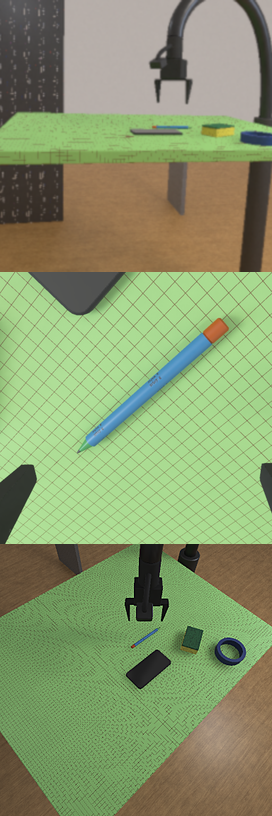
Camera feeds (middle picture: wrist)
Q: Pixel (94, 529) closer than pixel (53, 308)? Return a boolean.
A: false
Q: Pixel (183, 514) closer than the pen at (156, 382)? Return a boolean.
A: false
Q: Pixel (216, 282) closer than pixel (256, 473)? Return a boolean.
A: true
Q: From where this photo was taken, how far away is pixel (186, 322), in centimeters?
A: about 18.3 centimeters
